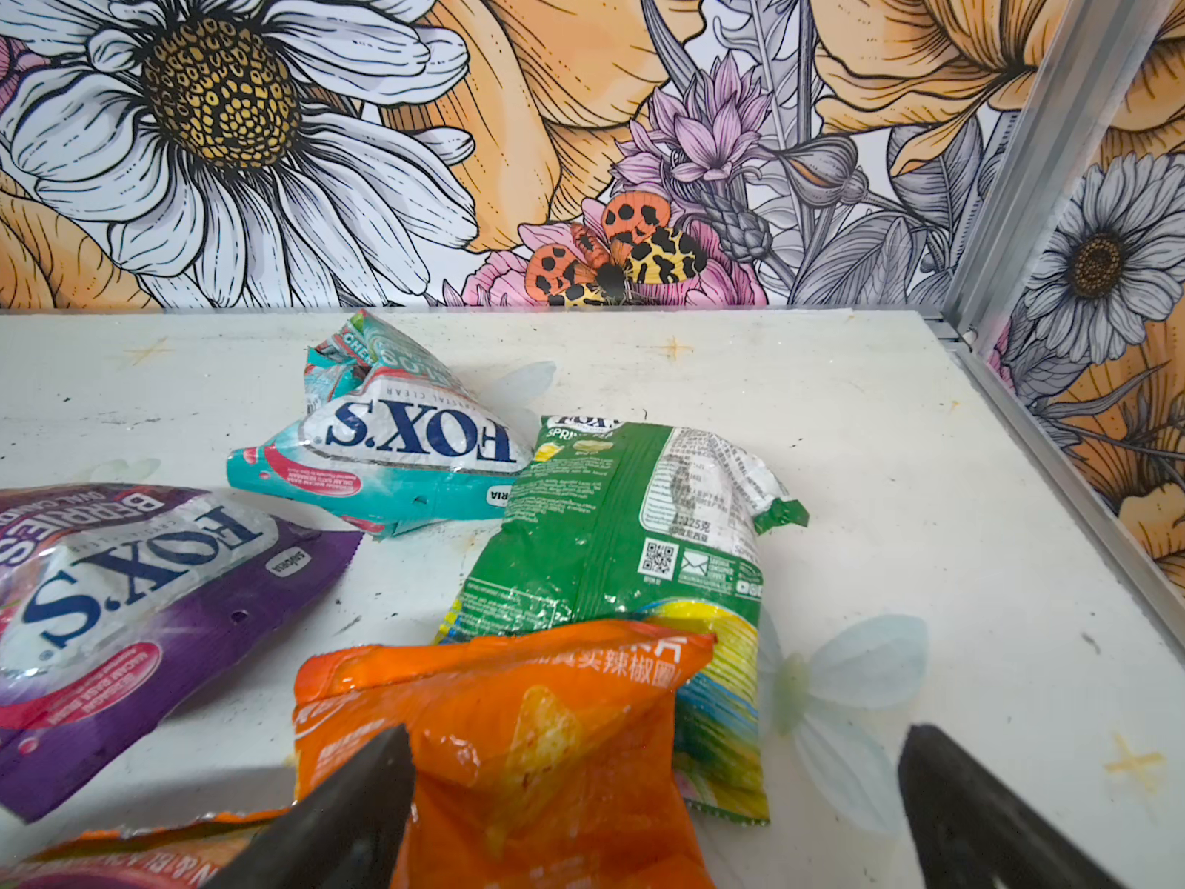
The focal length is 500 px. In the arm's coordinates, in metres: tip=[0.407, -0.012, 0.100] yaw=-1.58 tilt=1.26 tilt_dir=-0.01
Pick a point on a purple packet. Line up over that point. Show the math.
Purple packet: pixel (135, 584)
Going straight down, the gripper lands at: (651, 834)
Error right in the image ≈ -0.169 m
Error up in the image ≈ 0.062 m
Image right, in the arm's axes = (cos(yaw), sin(yaw)) = (cos(-1.58), sin(-1.58)) = (-0.009, -1.000)
Image up, in the arm's axes = (-sin(yaw), cos(yaw)) = (1.000, -0.009)
Move = error right × image right + error up × image up = -0.169 × (-0.009, -1.000) + 0.062 × (1.000, -0.009) = (0.064, 0.168) m
Goal = tip + move = (0.407, -0.012) + (0.064, 0.168) = (0.471, 0.156) m
Length of the move = √(0.064² + 0.168²) = 0.180 m
Lined up to begin with (within 0.02 m)? 0.180 ≥ 0.02, so no
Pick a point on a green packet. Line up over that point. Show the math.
Green packet: pixel (638, 513)
Going straight down, the gripper lands at: (651, 834)
Error right in the image ≈ -0.004 m
Error up in the image ≈ 0.085 m
Image right, in the arm's axes = (cos(yaw), sin(yaw)) = (cos(-1.58), sin(-1.58)) = (-0.009, -1.000)
Image up, in the arm's axes = (-sin(yaw), cos(yaw)) = (1.000, -0.009)
Move = error right × image right + error up × image up = -0.004 × (-0.009, -1.000) + 0.085 × (1.000, -0.009) = (0.085, 0.003) m
Goal = tip + move = (0.407, -0.012) + (0.085, 0.003) = (0.492, -0.009) m
Length of the move = √(0.085² + 0.003²) = 0.085 m
Lined up to begin with (within 0.02 m)? 0.085 ≥ 0.02, so no
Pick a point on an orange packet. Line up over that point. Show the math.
Orange packet: pixel (540, 720)
Going straight down, the gripper lands at: (651, 834)
Error right in the image ≈ -0.025 m
Error up in the image ≈ 0.013 m
Image right, in the arm's axes = (cos(yaw), sin(yaw)) = (cos(-1.58), sin(-1.58)) = (-0.009, -1.000)
Image up, in the arm's axes = (-sin(yaw), cos(yaw)) = (1.000, -0.009)
Move = error right × image right + error up × image up = -0.025 × (-0.009, -1.000) + 0.013 × (1.000, -0.009) = (0.013, 0.025) m
Goal = tip + move = (0.407, -0.012) + (0.013, 0.025) = (0.420, 0.013) m
Length of the move = √(0.013² + 0.025²) = 0.028 m
Lined up to begin with (within 0.02 m)? 0.028 ≥ 0.02, so no
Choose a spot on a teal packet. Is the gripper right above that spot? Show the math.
Teal packet: pixel (397, 455)
Going straight down, the gripper lands at: (651, 834)
Error right in the image ≈ -0.103 m
Error up in the image ≈ 0.119 m
Image right, in the arm's axes = (cos(yaw), sin(yaw)) = (cos(-1.58), sin(-1.58)) = (-0.009, -1.000)
Image up, in the arm's axes = (-sin(yaw), cos(yaw)) = (1.000, -0.009)
Move = error right × image right + error up × image up = -0.103 × (-0.009, -1.000) + 0.119 × (1.000, -0.009) = (0.120, 0.102) m
Goal = tip + move = (0.407, -0.012) + (0.120, 0.102) = (0.527, 0.090) m
Length of the move = √(0.120² + 0.102²) = 0.157 m
Lined up (within 0.02 m)? 0.157 ≥ 0.02, so no
